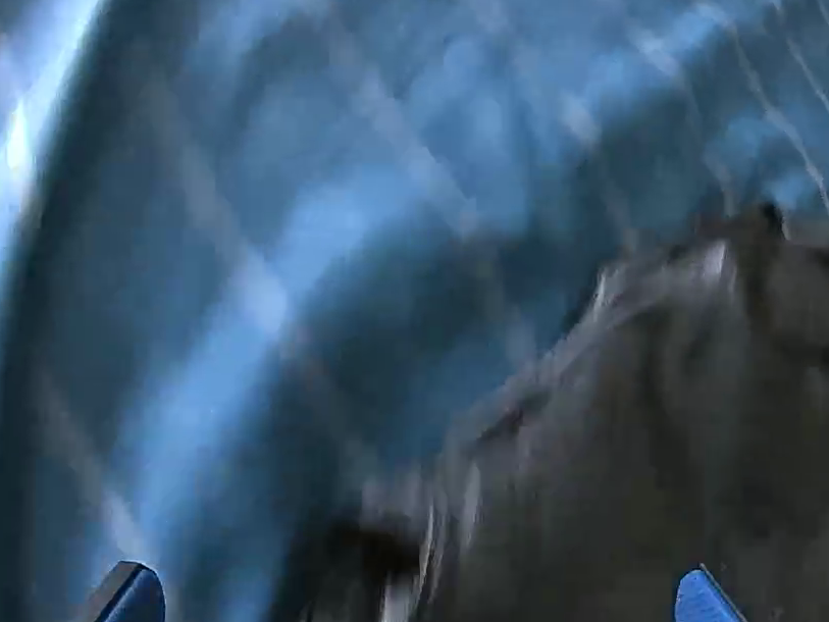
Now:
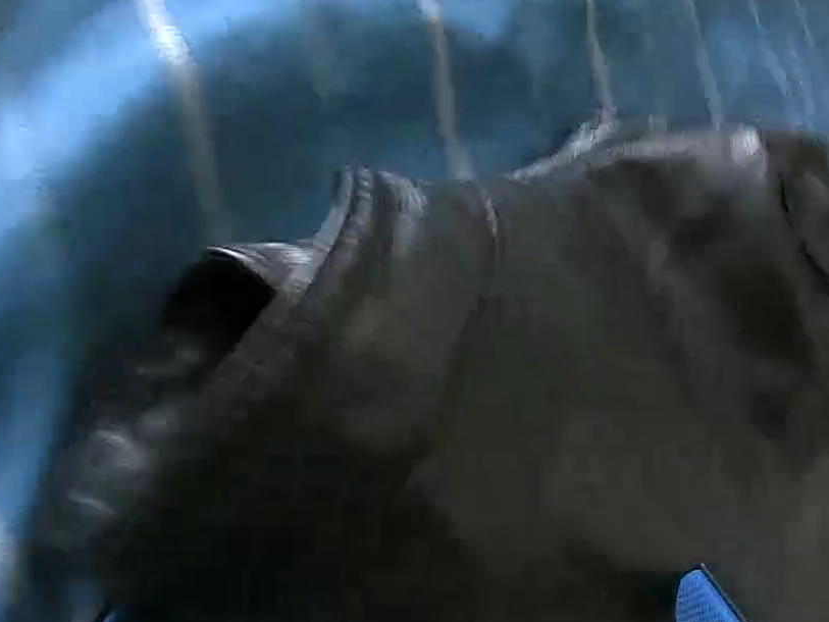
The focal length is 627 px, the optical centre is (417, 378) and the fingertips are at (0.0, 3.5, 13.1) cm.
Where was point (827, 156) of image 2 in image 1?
[785, 249]
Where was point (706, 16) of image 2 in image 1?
[708, 106]
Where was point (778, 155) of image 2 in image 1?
[744, 266]
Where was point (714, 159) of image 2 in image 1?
[691, 293]
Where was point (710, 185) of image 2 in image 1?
[692, 316]
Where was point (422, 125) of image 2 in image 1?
[478, 323]
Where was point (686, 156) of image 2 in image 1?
[670, 299]
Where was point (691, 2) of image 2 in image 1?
[693, 101]
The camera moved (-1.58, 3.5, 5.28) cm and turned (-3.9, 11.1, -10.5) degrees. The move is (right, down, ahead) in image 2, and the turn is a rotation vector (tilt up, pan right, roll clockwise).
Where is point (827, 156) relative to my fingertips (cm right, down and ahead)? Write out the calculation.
Match in image 1: (785, 249)
Lens distortion: too large to triangulate
Depth by eye ≈ 14.3 cm
Right of the camera ≈ 11.7 cm
Down from the camera ≈ -6.4 cm
Offset = (right, down, depth) - fingertips = (11.7, -6.4, 14.3) - (0.0, 3.5, 13.1) = (11.7, -9.9, 1.2) cm
Would the fingertips close on that exact spot? no
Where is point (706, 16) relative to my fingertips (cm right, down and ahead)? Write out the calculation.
Match in image 1: (708, 106)
Lens distortion: too large to triangulate
Depth by eye ≈ 22.0 cm
Right of the camera ≈ 12.6 cm
Down from the camera ≈ -15.9 cm
Offset = (right, down, depth) - fingertips = (12.6, -15.9, 22.0) - (0.0, 3.5, 13.1) = (12.6, -19.4, 8.9) cm
Would the fingertips close on that exact spot? no
